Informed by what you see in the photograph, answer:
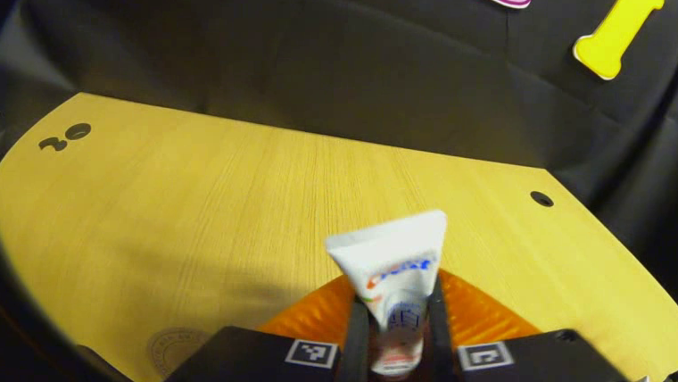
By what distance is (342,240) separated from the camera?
9.3cm

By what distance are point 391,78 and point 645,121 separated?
0.653 meters

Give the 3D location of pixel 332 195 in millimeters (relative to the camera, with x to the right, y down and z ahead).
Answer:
(-9, 6, 362)

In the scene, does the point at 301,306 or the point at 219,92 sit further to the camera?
the point at 219,92

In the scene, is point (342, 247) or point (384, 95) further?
point (384, 95)

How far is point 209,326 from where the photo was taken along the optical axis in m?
0.200

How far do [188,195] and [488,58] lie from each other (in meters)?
0.460

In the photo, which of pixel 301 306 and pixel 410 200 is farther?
pixel 410 200

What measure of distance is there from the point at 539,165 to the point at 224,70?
64.5 cm

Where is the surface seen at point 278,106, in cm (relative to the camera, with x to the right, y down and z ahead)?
(-10.0, -14.6, 42.9)

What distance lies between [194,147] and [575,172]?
798 mm

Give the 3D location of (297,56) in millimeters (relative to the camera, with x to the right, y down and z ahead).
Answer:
(-67, -208, 359)

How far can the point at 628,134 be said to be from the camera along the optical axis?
1.335 ft

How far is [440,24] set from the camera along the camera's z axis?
12.04 inches

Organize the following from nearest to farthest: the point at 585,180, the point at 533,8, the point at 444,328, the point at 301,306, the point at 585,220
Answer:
1. the point at 444,328
2. the point at 301,306
3. the point at 533,8
4. the point at 585,220
5. the point at 585,180

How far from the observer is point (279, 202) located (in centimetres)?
33.5

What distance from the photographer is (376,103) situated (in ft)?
1.373

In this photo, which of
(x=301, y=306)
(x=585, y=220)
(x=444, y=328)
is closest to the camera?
(x=444, y=328)

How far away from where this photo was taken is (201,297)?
0.717ft

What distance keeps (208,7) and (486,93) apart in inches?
17.97

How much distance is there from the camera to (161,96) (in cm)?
41.3

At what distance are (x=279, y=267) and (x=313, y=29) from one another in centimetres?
32.8

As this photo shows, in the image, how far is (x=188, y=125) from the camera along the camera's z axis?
1.351ft
